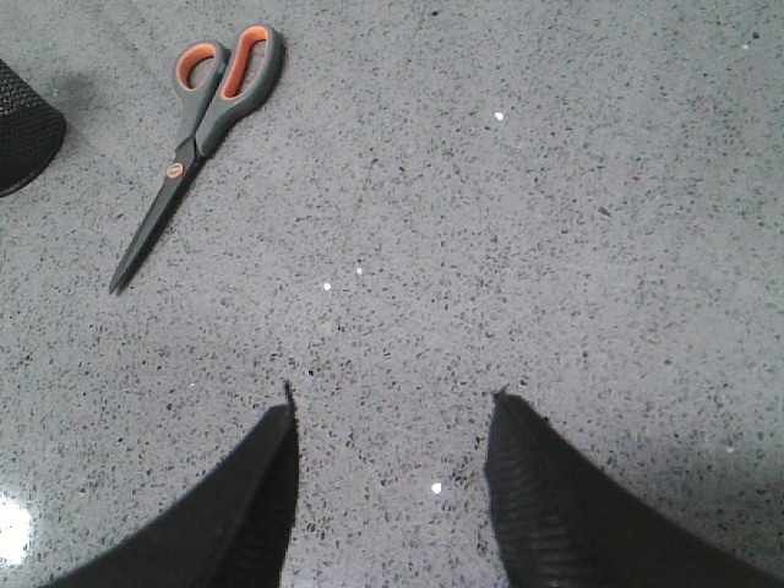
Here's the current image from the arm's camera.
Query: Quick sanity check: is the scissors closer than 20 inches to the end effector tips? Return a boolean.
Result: True
